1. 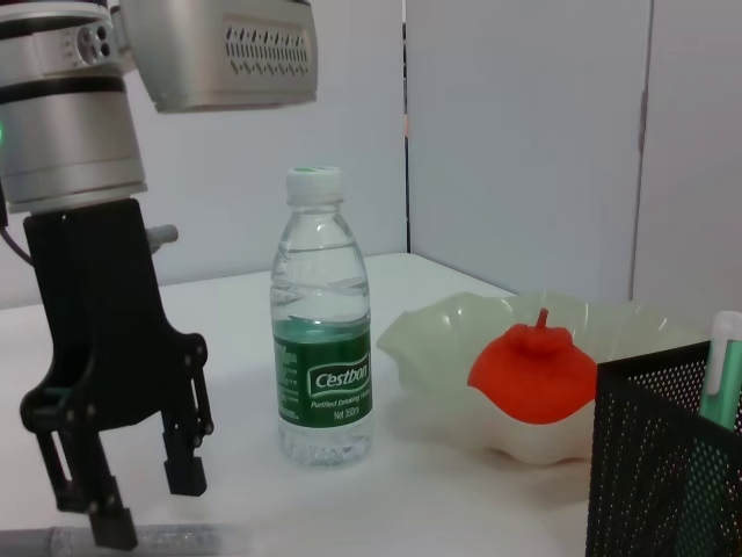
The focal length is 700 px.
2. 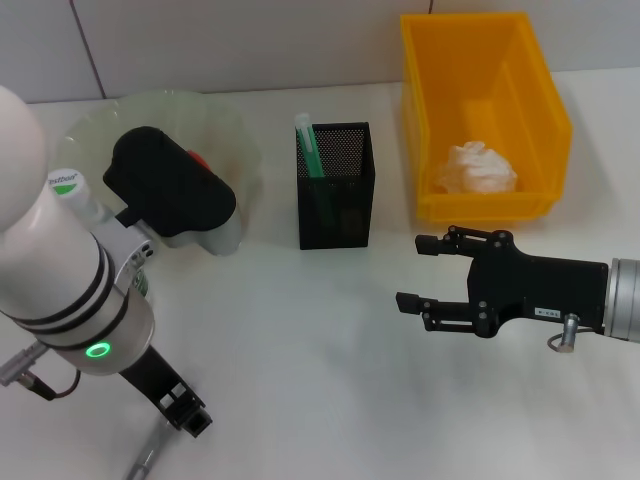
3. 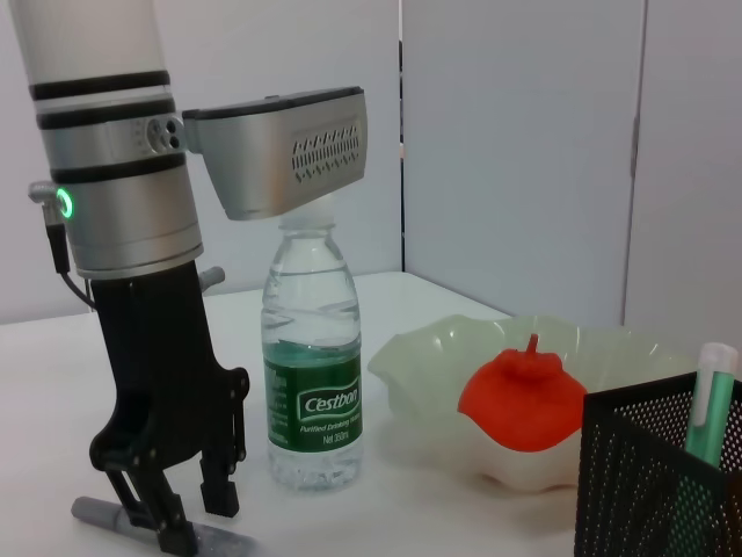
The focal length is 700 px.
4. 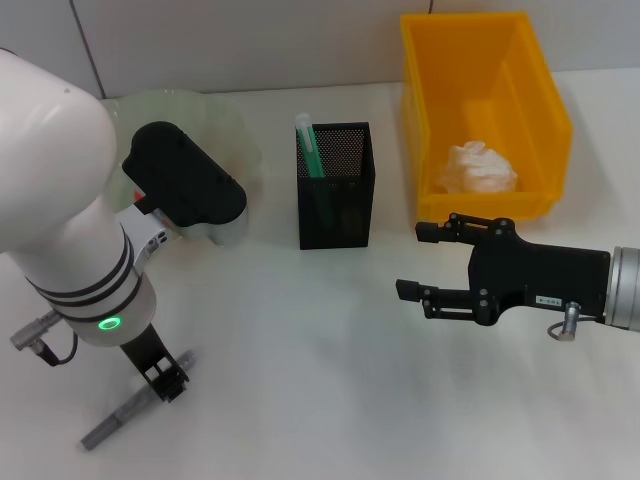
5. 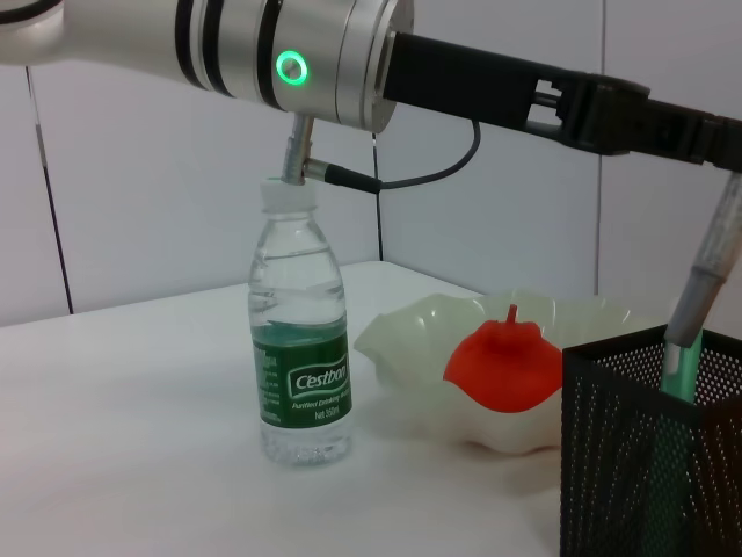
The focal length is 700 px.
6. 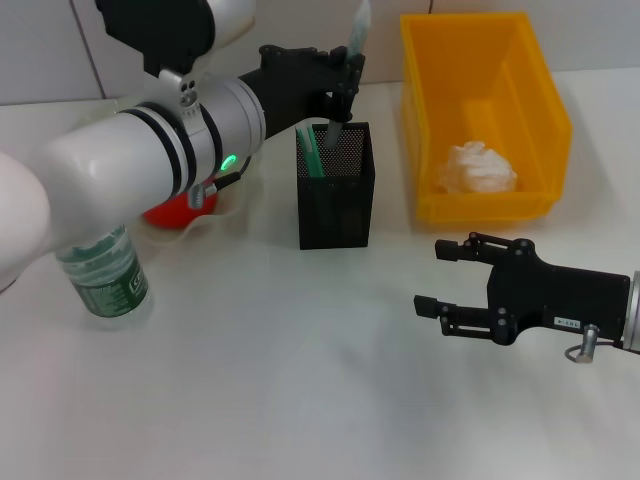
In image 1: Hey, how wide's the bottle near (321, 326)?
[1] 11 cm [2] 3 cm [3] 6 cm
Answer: 3
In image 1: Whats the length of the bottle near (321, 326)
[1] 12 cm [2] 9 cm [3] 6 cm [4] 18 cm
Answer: 4
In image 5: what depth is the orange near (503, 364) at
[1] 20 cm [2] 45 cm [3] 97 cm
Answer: 2
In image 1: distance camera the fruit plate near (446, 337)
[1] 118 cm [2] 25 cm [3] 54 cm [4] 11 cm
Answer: 3
